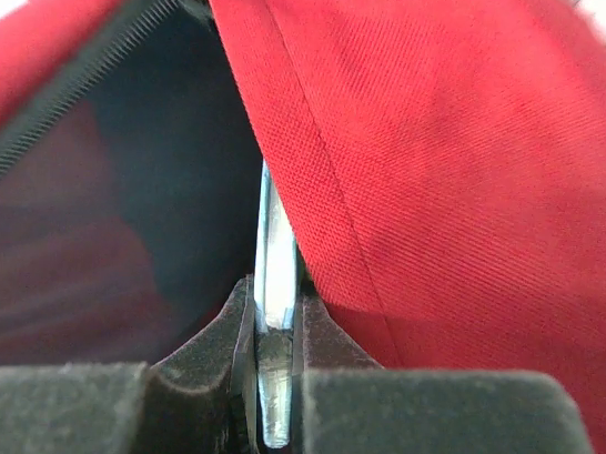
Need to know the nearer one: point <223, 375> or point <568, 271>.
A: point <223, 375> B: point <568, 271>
A: point <223, 375>
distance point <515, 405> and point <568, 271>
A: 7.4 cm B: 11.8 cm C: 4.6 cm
B: 11.8 cm
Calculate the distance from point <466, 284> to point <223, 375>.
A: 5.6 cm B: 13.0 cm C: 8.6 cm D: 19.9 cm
C: 8.6 cm
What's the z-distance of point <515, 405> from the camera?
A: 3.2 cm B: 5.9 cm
A: 3.2 cm
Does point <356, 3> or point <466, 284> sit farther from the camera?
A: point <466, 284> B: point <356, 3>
B: point <356, 3>
